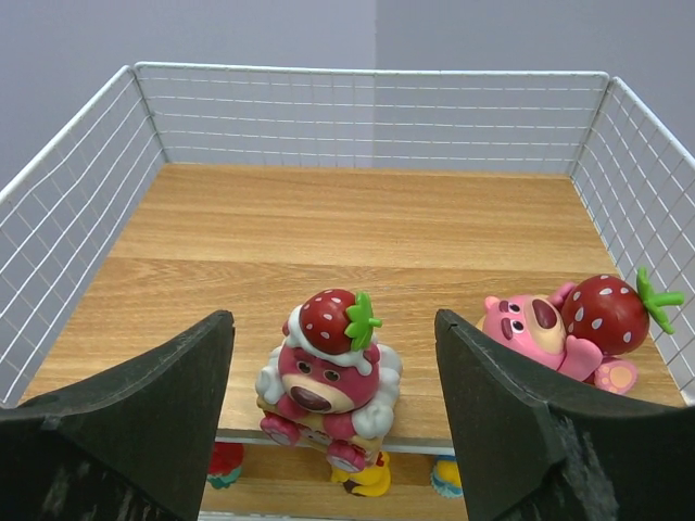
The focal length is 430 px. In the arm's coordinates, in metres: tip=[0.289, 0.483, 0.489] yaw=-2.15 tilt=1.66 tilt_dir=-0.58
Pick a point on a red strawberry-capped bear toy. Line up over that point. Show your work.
Red strawberry-capped bear toy: at (329, 384)
Going straight down, the gripper lands at: (333, 319)
Error right in the picture ≈ 0.000 m
Error up in the picture ≈ -0.022 m
Picture right, in the arm's axes = (cos(yaw), sin(yaw)) = (cos(-2.15), sin(-2.15)) = (-0.547, -0.837)
Picture up, in the arm's axes = (-sin(yaw), cos(yaw)) = (0.837, -0.547)
Move = error right * picture right + error up * picture up = 0.000 * (-0.547, -0.837) + (-0.022) * (0.837, -0.547) = (-0.018, 0.012) m
New position = tip + move = (0.289, 0.483) + (-0.018, 0.012) = (0.271, 0.495) m
Distance to move = sqrt((-0.018)^2 + 0.012^2) = 0.022 m
Lined up before the move (within 0.02 m)? 0.022 >= 0.02, so no
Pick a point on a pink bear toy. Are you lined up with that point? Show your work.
Pink bear toy: at (525, 322)
Going straight down, the gripper lands at: (333, 319)
Error right in the picture ≈ 0.076 m
Error up in the picture ≈ 0.010 m
Picture right, in the arm's axes = (cos(yaw), sin(yaw)) = (cos(-2.15), sin(-2.15)) = (-0.547, -0.837)
Picture up, in the arm's axes = (-sin(yaw), cos(yaw)) = (0.837, -0.547)
Move = error right * picture right + error up * picture up = 0.076 * (-0.547, -0.837) + 0.010 * (0.837, -0.547) = (-0.033, -0.069) m
New position = tip + move = (0.289, 0.483) + (-0.033, -0.069) = (0.256, 0.414) m
Distance to move = sqrt((-0.033)^2 + (-0.069)^2) = 0.076 m
Lined up (within 0.02 m)? 0.076 >= 0.02, so no
